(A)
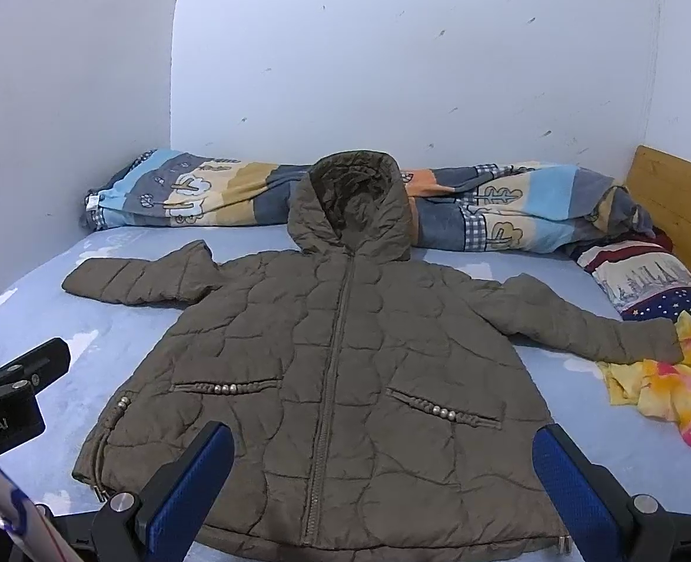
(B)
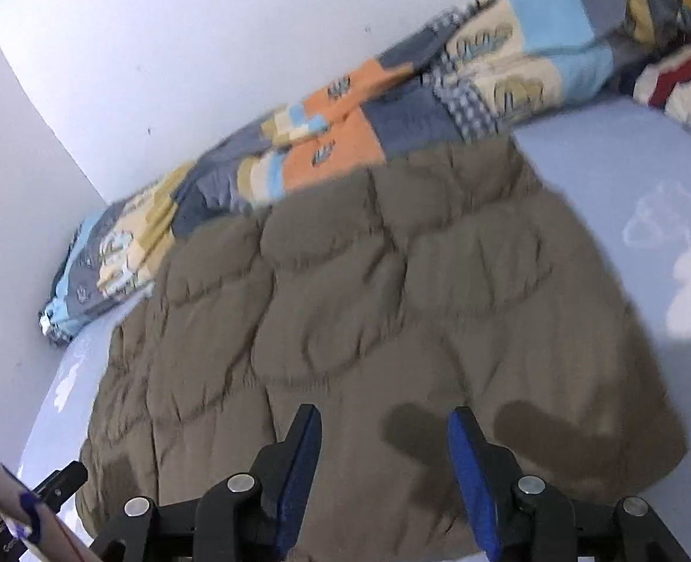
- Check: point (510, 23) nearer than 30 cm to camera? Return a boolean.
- False
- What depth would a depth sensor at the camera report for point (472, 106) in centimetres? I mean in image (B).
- 47.1 cm.
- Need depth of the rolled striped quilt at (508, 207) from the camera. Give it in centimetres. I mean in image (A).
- 86.5 cm.
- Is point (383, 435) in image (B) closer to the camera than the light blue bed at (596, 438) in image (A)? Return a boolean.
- True
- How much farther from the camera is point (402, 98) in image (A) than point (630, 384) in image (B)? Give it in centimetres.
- 107.2 cm.
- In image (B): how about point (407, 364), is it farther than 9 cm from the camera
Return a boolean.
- True
